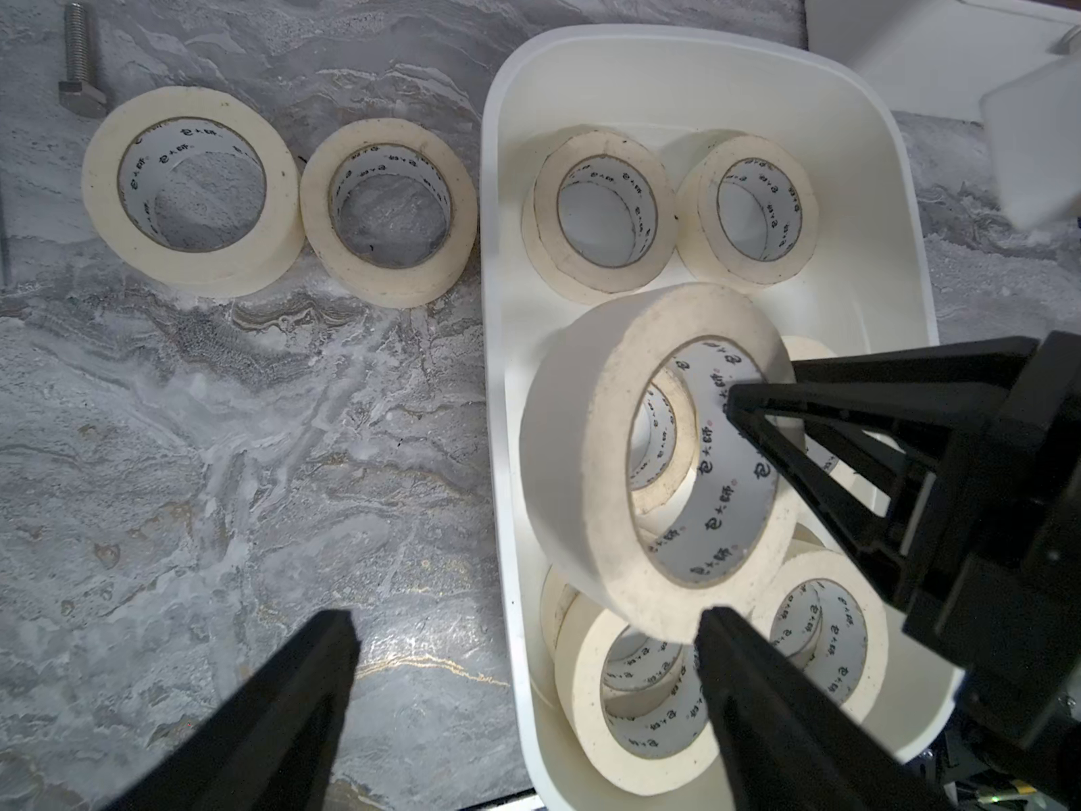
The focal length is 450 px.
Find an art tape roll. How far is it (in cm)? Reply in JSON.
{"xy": [376, 147], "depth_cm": 30.3}
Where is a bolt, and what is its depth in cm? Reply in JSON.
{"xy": [84, 99], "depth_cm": 28.3}
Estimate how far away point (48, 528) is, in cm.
27.4
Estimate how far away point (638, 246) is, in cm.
36.4
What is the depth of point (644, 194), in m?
0.35
